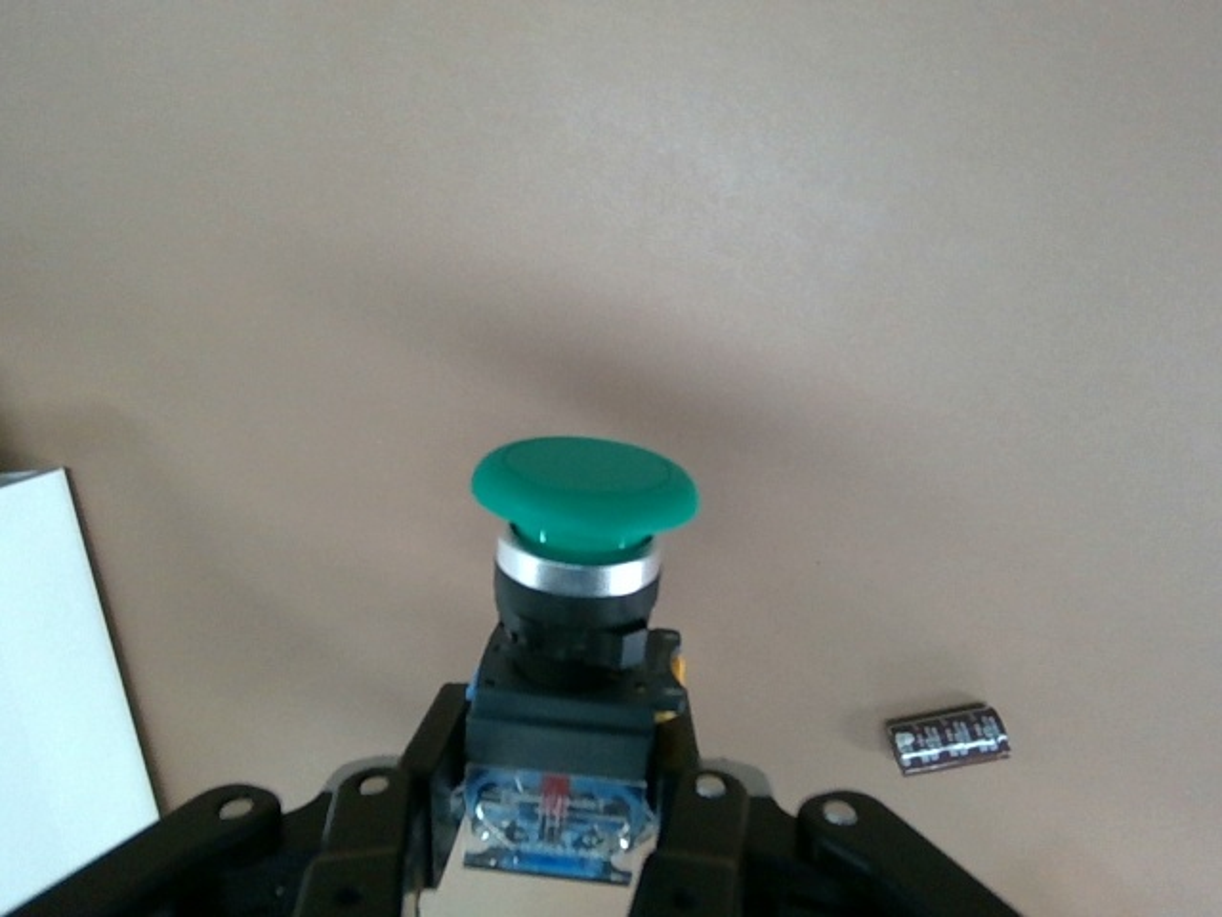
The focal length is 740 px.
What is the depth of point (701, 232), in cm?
38.2
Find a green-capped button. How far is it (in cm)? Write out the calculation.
Location: (583, 497)
Edge pixels: (480, 500), (697, 500)
Span in pixels = 697 − 480 = 217 px
Actual span ≈ 3.7 cm
Depth = focal length × actual span / span in pixels = 740 × 3.7 / 217 = 12.6 cm
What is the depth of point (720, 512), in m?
0.422
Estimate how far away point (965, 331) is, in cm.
38.4
